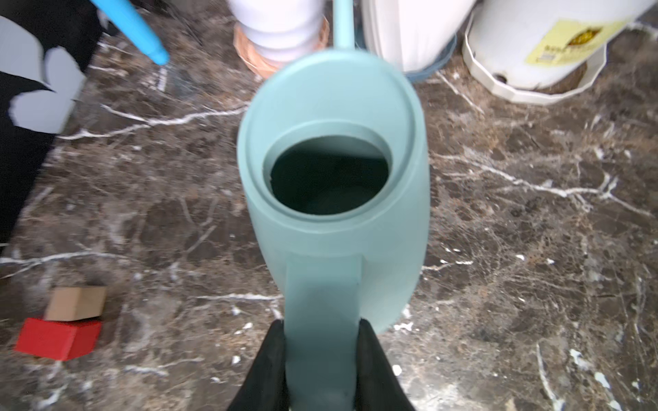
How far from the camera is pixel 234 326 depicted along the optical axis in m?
0.244

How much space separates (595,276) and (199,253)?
42.3 cm

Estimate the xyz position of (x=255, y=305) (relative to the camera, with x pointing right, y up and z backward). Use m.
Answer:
(-0.073, -0.107, -0.248)

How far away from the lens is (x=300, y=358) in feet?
0.247

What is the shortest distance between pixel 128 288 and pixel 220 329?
0.392ft

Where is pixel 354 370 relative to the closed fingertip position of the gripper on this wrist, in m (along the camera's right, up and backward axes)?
(0.010, 0.000, 0.022)

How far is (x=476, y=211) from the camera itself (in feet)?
0.859

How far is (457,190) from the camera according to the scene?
0.270m

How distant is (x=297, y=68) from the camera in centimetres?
9.6

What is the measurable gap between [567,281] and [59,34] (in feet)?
2.479

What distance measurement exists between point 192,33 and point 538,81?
49.3 cm

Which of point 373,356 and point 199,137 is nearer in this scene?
point 373,356

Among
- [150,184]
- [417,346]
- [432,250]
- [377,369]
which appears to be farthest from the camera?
[150,184]

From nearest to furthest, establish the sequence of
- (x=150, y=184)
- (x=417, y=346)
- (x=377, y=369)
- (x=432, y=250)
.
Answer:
(x=377, y=369)
(x=417, y=346)
(x=432, y=250)
(x=150, y=184)

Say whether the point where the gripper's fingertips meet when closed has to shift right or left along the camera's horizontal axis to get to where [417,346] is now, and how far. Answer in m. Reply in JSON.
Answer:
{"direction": "right", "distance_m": 0.093}

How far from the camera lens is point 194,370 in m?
0.235

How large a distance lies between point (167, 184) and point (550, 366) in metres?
0.453

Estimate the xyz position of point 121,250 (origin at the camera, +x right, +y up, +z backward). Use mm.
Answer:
(-241, -58, -276)

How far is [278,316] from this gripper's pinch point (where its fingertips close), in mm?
169

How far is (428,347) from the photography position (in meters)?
0.227

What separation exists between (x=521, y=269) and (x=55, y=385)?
49.8 centimetres

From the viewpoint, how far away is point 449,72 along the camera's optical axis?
1.040ft

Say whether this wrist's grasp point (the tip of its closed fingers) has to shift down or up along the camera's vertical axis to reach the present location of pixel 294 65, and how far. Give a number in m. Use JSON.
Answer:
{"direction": "up", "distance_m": 0.102}

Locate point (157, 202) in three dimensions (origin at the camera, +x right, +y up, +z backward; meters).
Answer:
(-0.209, -0.004, -0.291)

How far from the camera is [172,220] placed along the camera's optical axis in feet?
0.927

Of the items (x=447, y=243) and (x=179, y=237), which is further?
(x=179, y=237)
